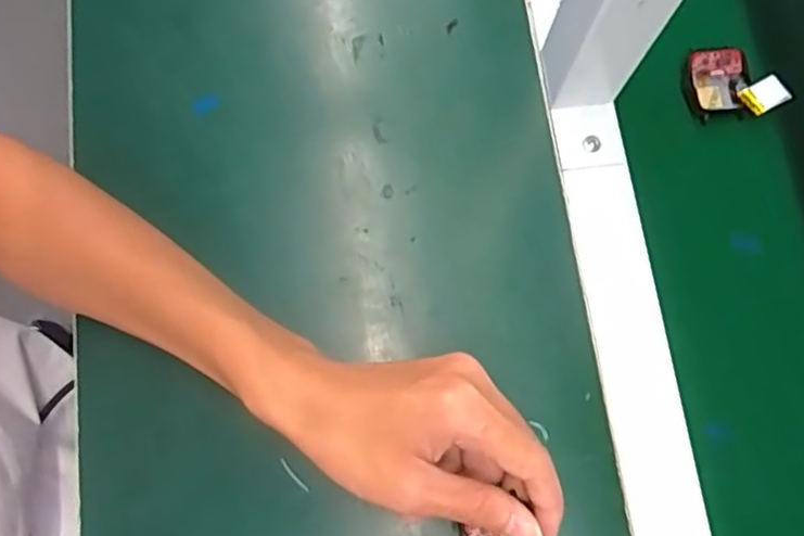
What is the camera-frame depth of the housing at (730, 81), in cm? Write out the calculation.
Edges: (686, 99), (792, 93)
Real size across the view: about 6.4 cm
Apparent size = sqrt((792 - 686)^2 + (99 - 93)^2) = 106 px
Focal length: about 650 px
Distance = focal length * real size / apparent size = 650 * 6.4 / 106 = 39.2 cm
